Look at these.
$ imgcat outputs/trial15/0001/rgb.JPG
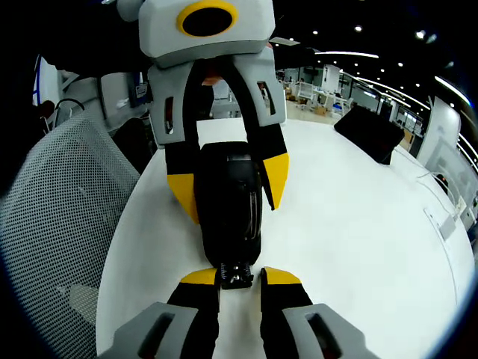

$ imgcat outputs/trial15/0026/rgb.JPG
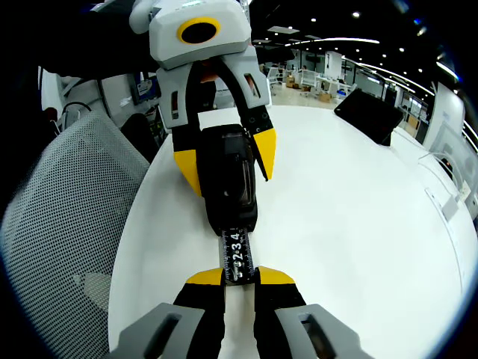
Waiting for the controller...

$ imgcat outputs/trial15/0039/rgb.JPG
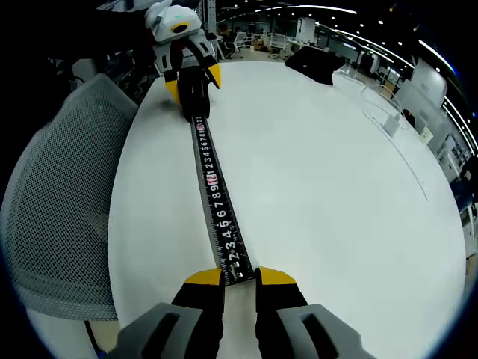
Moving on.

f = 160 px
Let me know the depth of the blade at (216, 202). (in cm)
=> 15.4 centimetres from the camera.
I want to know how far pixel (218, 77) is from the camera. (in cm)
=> It's roughly 22.2 centimetres from the lens.
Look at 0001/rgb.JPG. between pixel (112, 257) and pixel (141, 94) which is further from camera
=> That would be pixel (141, 94).
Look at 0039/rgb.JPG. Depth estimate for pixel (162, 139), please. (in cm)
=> Somewhere near 21.6 centimetres.
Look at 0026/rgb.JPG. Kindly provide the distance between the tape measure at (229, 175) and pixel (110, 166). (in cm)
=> It comes to 22.0 centimetres.
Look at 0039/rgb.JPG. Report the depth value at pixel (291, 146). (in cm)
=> The camera is 20.9 centimetres from pixel (291, 146).
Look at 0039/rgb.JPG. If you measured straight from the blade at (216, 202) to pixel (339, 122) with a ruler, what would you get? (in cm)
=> roughly 29.4 centimetres
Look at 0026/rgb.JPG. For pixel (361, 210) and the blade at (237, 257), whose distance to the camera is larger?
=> The more distant is pixel (361, 210).
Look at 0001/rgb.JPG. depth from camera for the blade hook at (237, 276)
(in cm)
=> Maybe 10.9 centimetres.
